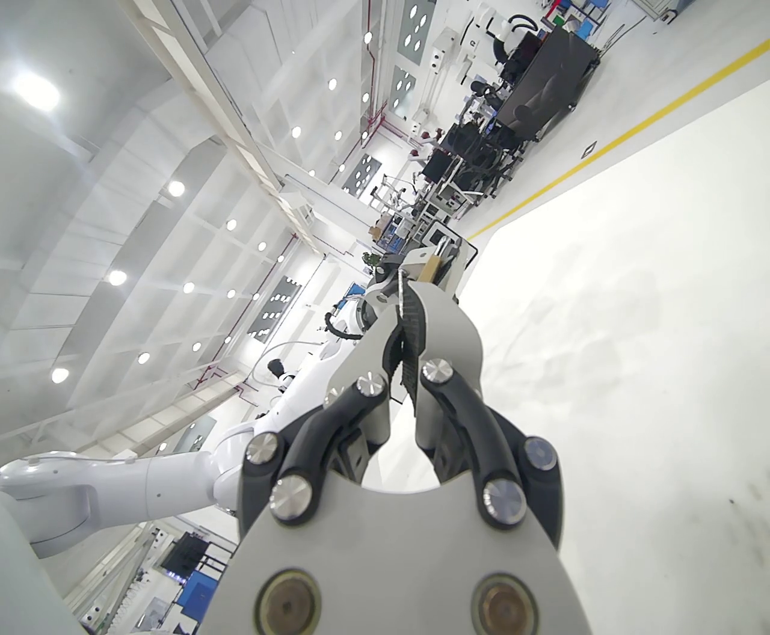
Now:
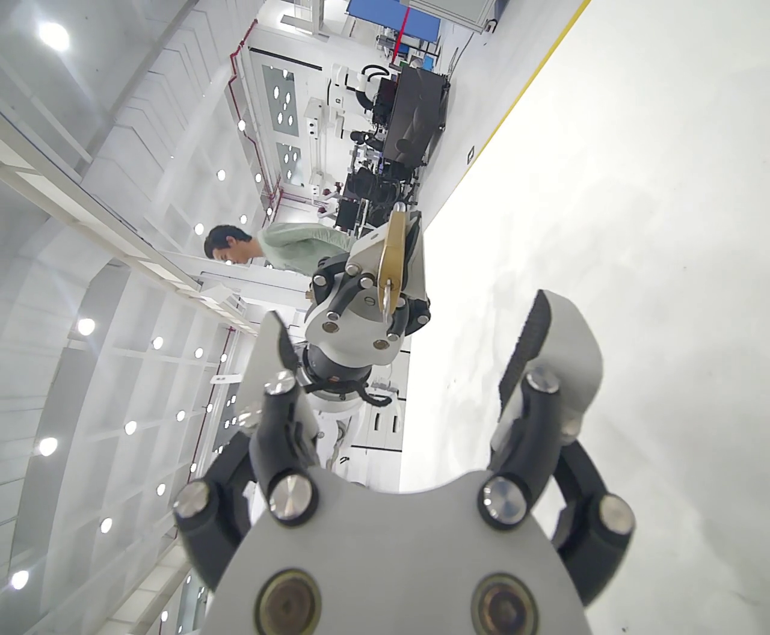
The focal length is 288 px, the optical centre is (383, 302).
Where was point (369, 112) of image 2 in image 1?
[500, 65]
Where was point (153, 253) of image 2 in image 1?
[250, 142]
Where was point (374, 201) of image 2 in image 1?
[469, 161]
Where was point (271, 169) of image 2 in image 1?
[381, 92]
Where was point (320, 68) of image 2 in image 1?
[466, 0]
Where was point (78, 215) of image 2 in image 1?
[195, 86]
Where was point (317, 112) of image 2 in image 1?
[448, 44]
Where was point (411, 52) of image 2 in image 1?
[572, 10]
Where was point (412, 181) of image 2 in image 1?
[516, 154]
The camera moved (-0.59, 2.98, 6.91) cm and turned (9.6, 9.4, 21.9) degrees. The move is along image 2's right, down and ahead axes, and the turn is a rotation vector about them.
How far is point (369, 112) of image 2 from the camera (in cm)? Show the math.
Same point in image 1: (500, 65)
Lens distortion: too large to triangulate
Depth ≈ 333.5 cm
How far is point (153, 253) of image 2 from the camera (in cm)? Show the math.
Same point in image 1: (250, 142)
Lens distortion: too large to triangulate
Depth ≈ 314.8 cm
